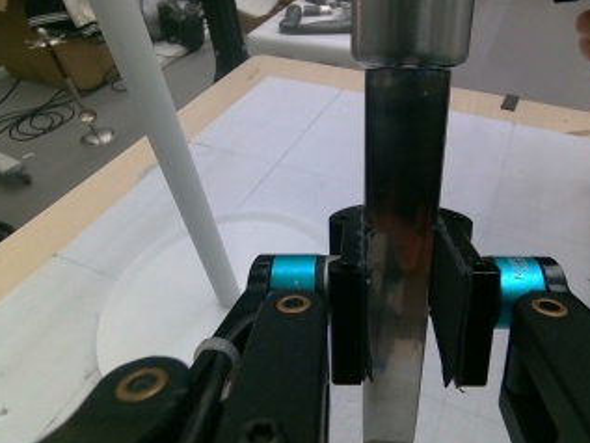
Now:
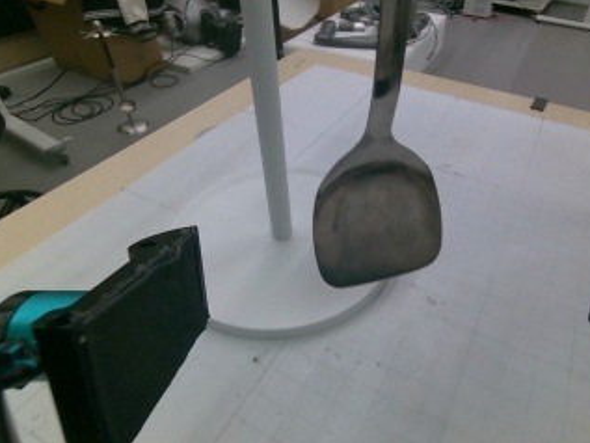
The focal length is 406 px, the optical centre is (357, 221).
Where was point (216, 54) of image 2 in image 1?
[179, 50]
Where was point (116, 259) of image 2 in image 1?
[44, 350]
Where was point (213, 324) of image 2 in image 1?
hidden
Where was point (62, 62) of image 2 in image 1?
[15, 71]
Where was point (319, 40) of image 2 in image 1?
[284, 28]
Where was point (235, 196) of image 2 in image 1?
[178, 256]
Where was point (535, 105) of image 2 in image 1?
[505, 104]
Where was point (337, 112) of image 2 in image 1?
[292, 135]
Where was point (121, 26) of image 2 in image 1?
[72, 30]
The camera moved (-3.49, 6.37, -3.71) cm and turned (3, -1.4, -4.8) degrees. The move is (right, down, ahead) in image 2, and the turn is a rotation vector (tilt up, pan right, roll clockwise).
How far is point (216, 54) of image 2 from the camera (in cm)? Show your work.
Match in image 1: (179, 50)
Lens distortion: small
Without the rotation = (179, 50) rotated by (-3, 1.4, 4.8) degrees = (208, 63)
Disparity in y = 63 - 54 = 9 px, too small to triangulate
Depth by eye ~ 231.7 cm
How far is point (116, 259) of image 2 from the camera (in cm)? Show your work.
Match in image 1: (44, 350)
Lens distortion: small
Without the rotation = (44, 350) rotated by (-3, 1.4, 4.8) degrees = (44, 345)
Disparity in y = 345 - 259 = 86 px
Pixels from centre = 345 - 221 = 124 px
Depth = (focal length * move down - pixels from centre * move ahead) / disparity = (406 * 6.37 - 124 * (-3.71)) / 86 = (2586.22 - (-460.04)) / 86 = 3046.26 / 86 = 35.4 cm
